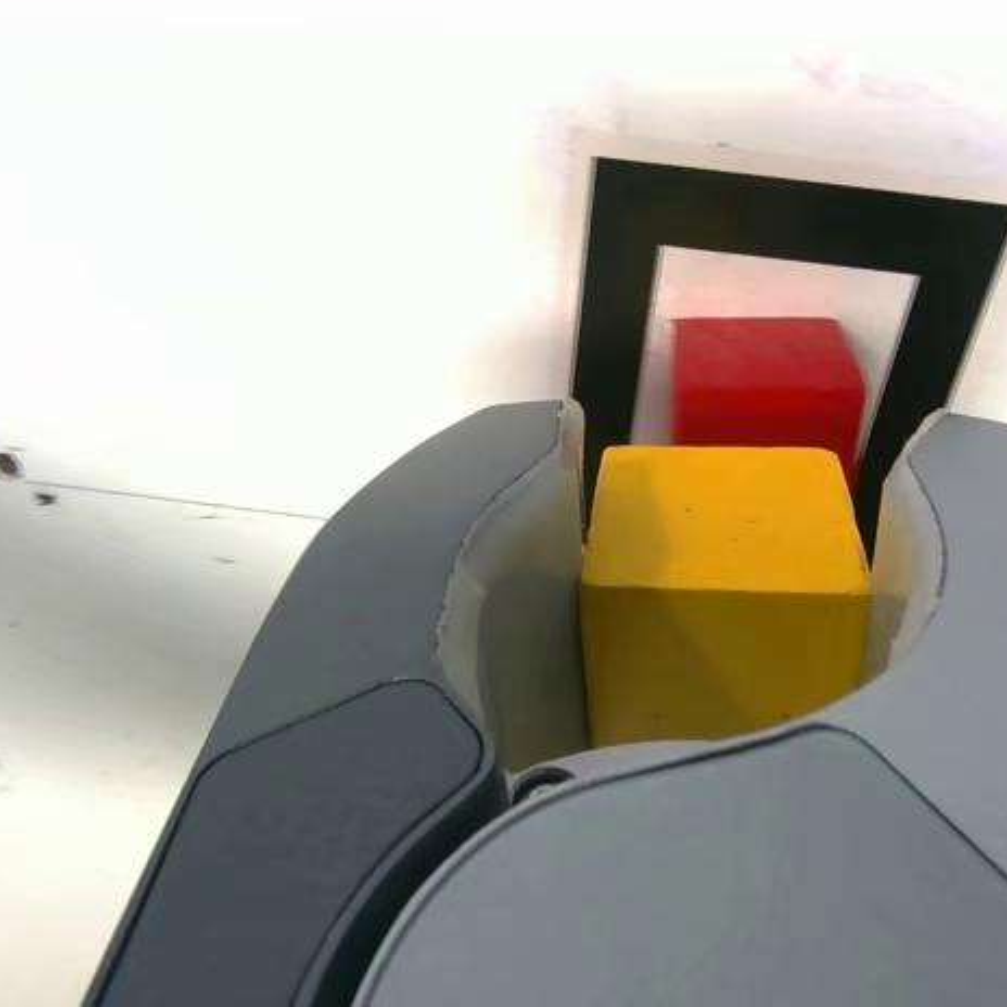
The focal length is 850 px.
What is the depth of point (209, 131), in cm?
19.3
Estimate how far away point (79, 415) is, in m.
0.238
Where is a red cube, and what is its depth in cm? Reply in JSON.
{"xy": [758, 383], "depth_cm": 17.9}
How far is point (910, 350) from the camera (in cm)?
21.0
